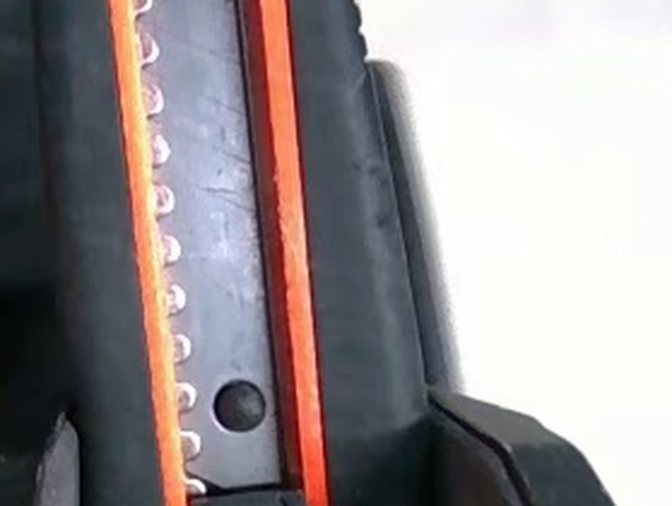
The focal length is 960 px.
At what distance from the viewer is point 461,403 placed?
0.320 ft

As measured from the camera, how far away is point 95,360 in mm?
91

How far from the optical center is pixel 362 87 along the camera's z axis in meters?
0.103

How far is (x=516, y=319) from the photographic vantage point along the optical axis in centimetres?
16.3

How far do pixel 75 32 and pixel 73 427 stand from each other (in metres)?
0.040

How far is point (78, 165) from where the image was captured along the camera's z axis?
0.095 meters

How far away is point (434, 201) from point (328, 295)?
2.85 inches

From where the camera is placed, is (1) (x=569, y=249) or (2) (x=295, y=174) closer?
(2) (x=295, y=174)

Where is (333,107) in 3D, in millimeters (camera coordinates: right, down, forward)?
(-1, -15, 100)

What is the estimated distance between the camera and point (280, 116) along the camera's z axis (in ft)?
0.324

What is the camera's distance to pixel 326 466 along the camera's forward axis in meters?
0.092

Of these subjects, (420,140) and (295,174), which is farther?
(420,140)

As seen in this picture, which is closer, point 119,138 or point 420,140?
point 119,138

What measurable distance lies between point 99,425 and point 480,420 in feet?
0.119

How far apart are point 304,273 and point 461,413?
2.0 cm

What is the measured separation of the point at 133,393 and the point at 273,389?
14 millimetres

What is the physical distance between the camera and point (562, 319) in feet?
0.540

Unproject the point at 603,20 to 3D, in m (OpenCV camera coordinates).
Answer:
(0.046, -0.040, 0.183)

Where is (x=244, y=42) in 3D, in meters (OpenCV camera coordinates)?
(-0.010, -0.022, 0.101)

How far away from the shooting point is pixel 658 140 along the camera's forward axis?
0.179m
